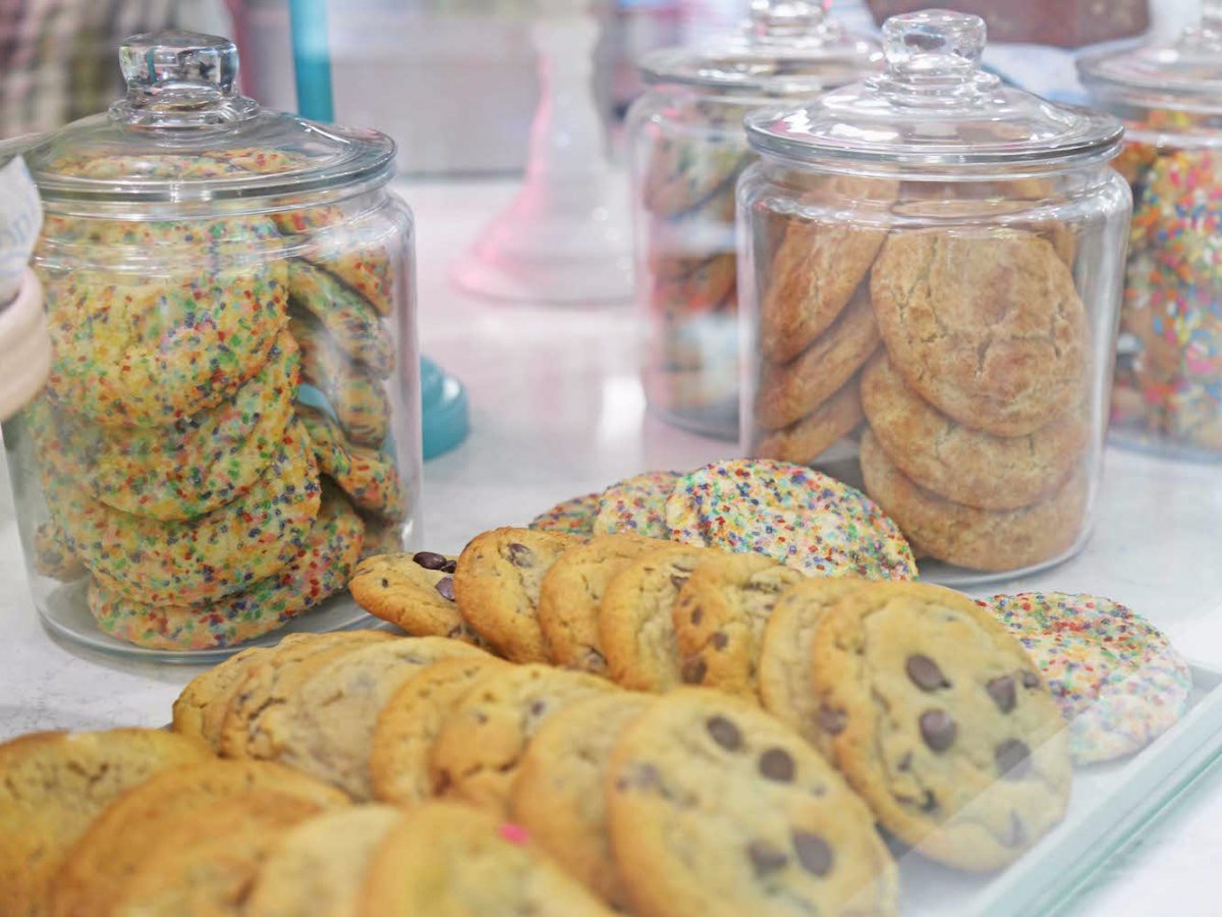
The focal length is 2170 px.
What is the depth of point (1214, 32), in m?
1.005
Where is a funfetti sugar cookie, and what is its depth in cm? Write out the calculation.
Pixel: (245, 604)
Endpoints: (102, 631), (358, 548)
Span in pixels = sqrt((358 - 102)^2 + (631 - 548)^2) = 269 px
True span: about 10.2 cm
Depth = focal length * true span / span in pixels = 2170 * 10.2 / 269 = 82.3 cm
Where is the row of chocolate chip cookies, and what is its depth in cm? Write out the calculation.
Pixel: (777, 666)
Endpoints: (372, 558), (1065, 764)
Span in pixels = sqrt((1065 - 372)^2 + (764 - 558)^2) = 723 px
True span: about 23.1 cm
Depth = focal length * true span / span in pixels = 2170 * 23.1 / 723 = 69.3 cm
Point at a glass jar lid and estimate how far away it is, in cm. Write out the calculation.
Pixel: (934, 109)
Endpoints: (751, 116), (1117, 120)
Span in pixels = sqrt((1117 - 751)^2 + (120 - 116)^2) = 366 px
True span: about 14.4 cm
Depth = focal length * true span / span in pixels = 2170 * 14.4 / 366 = 85.4 cm
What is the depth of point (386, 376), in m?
0.851
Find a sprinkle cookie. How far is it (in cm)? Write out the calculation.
Pixel: (197, 540)
Endpoints: (77, 555), (317, 514)
Span in pixels = sqrt((317 - 77)^2 + (555 - 514)^2) = 243 px
True span: about 9.0 cm
Depth = focal length * true span / span in pixels = 2170 * 9.0 / 243 = 80.4 cm
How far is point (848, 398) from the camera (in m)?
0.876
